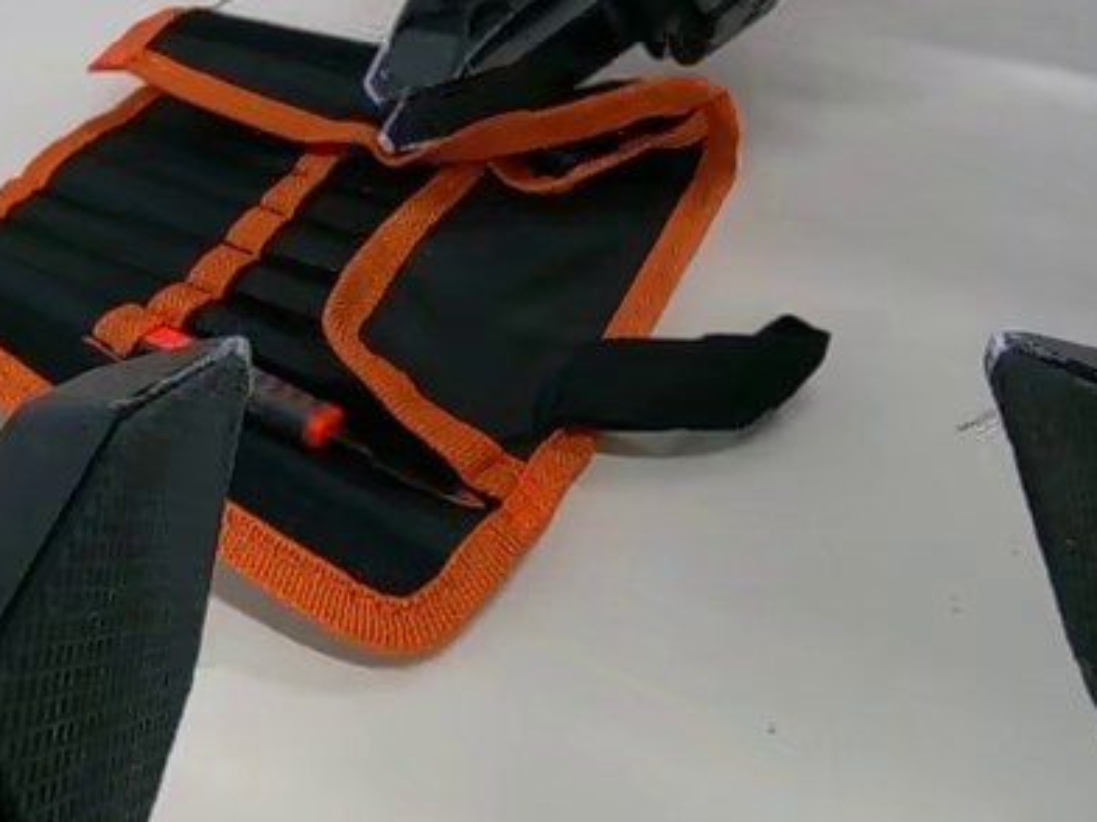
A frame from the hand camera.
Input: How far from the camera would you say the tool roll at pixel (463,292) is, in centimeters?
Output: 24.0 cm.
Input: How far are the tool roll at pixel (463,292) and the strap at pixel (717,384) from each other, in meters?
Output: Approximately 0.059 m.
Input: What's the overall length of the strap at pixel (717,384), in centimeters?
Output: It measures roughly 5.5 cm.
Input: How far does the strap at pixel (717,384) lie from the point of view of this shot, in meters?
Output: Maybe 0.216 m.
